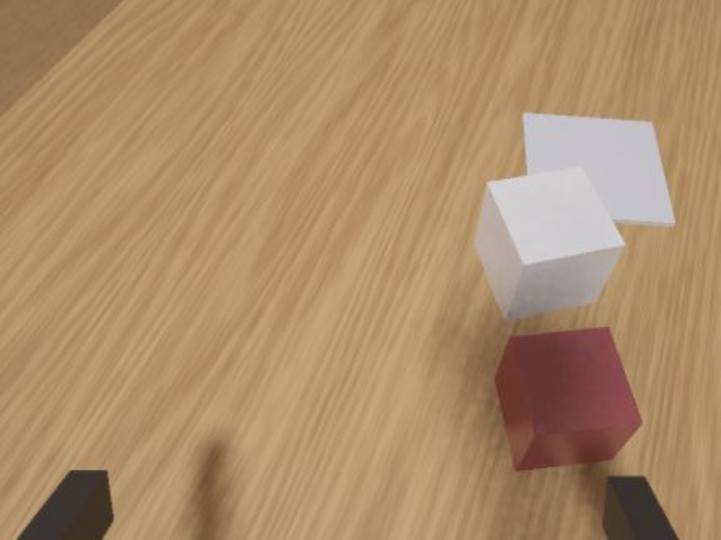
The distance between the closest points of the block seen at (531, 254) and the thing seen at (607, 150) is 0.5 centimetres.
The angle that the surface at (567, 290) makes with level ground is 90°.
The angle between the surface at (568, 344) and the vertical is 90°.
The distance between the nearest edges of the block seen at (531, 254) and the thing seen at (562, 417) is 2.3 centimetres.
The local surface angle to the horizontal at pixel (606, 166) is 0°.
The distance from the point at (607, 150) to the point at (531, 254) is 10.3 centimetres.
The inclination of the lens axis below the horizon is 56°.
